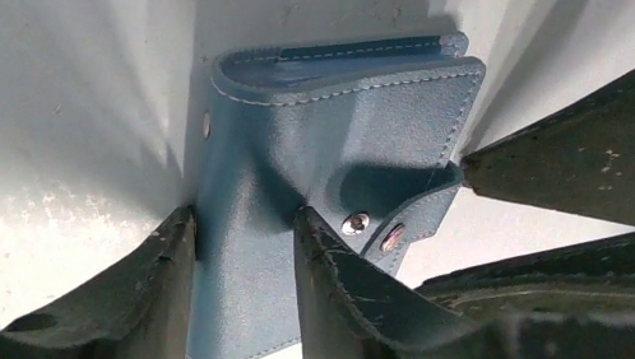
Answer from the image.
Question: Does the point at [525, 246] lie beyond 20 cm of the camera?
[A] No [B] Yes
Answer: B

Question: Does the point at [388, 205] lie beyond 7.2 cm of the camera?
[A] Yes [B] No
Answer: A

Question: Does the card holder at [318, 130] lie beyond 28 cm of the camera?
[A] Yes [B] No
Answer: B

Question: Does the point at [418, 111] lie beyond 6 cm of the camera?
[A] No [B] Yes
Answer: B

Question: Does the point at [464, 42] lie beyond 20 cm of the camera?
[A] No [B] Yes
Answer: A

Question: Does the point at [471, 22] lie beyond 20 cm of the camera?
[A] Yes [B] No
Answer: B

